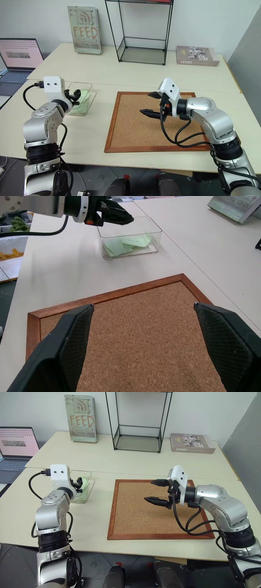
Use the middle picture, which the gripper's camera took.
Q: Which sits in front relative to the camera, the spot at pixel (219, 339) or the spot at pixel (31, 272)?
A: The spot at pixel (219, 339).
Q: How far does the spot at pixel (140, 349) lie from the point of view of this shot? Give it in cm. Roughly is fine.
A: 21 cm.
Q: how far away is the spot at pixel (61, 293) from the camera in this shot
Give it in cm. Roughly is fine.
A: 29 cm.
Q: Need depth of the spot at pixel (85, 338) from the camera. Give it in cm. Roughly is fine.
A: 9 cm.
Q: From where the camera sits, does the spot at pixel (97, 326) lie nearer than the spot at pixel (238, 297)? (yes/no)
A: Yes.
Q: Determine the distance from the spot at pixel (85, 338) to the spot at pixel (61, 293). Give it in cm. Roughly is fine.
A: 23 cm.
